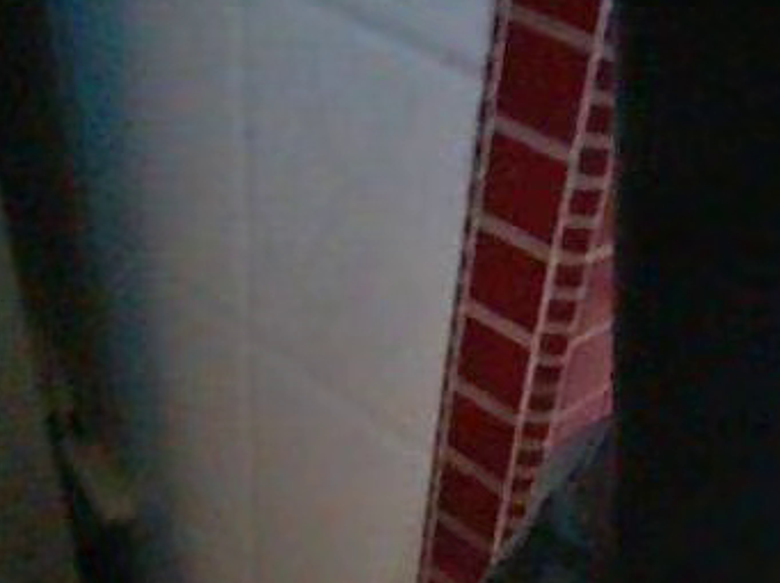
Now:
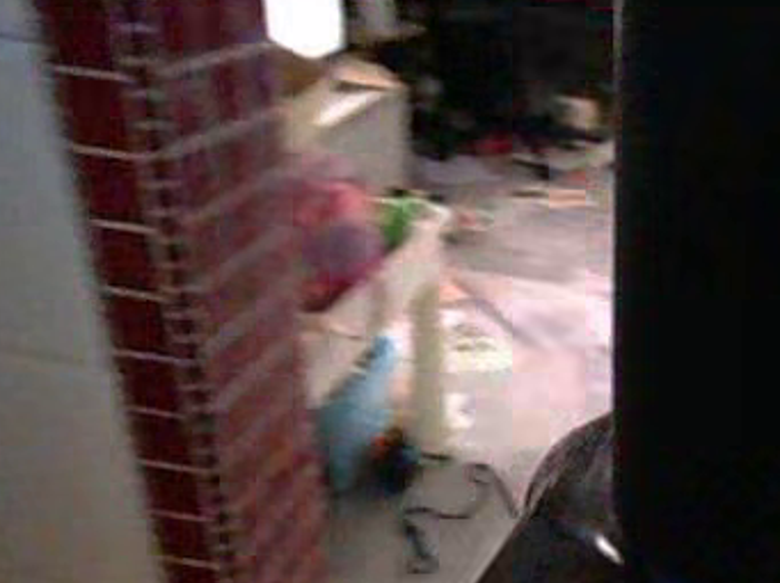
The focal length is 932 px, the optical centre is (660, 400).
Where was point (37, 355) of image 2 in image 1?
[369, 403]
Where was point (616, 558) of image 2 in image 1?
on the gripper
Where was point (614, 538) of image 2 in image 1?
on the gripper
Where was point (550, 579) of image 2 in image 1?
on the gripper
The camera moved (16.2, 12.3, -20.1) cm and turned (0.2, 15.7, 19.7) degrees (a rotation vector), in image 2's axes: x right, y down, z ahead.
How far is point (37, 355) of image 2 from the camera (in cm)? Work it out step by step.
In image 1: (369, 403)
Lens distortion: small
With the camera's turn undone = (369, 403) rotated by (-0.2, -15.7, -19.7) degrees = (82, 566)
Shift in y = 566 − 355 = 211 px
Pixels from centre = 566 − 400 = 166 px
Depth = (focal length × move down − pixels from centre × move ahead) / shift = (932 × 12.3 − 166 × (-20.1)) / 211 = (11463.6 − (-3336.6)) / 211 = 14800.2 / 211 = 70.1 cm
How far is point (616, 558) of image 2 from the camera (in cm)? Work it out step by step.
In image 1: it moves with the camera, so can't triangulate
Depth by eye ≈ 6.3 cm
